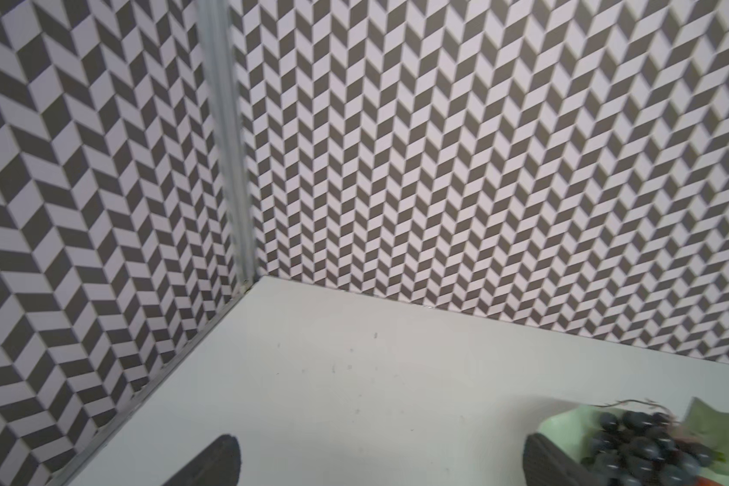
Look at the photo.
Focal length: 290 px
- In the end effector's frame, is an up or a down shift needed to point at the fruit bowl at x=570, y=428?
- down
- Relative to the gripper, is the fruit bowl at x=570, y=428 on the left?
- no
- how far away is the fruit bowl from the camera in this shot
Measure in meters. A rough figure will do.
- 0.29 metres
